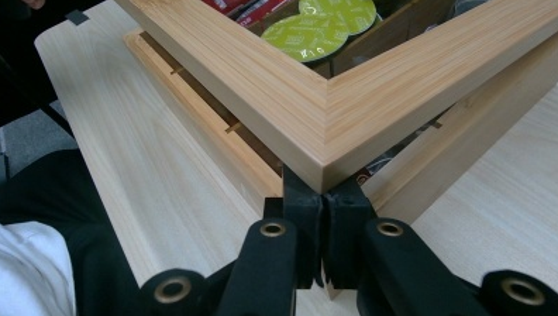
point column 131, row 123 observed depth - 11.4 inches
point column 417, row 169 camera distance - 4.8 inches
further back: point column 312, row 222 or point column 481, row 23 - Point column 481, row 23
point column 522, row 76 depth value - 5.4 inches
